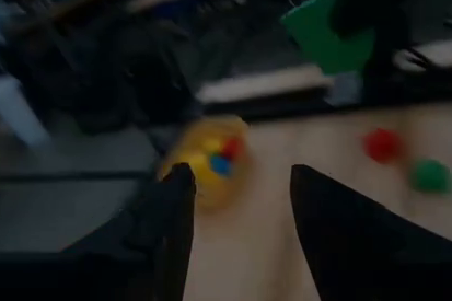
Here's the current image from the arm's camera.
### how much the gripper must go left-right, up-down and front-back for touching the green block seen at column 325, row 30? A rough figure will do.
41 millimetres right, 38 millimetres up, 78 millimetres forward.

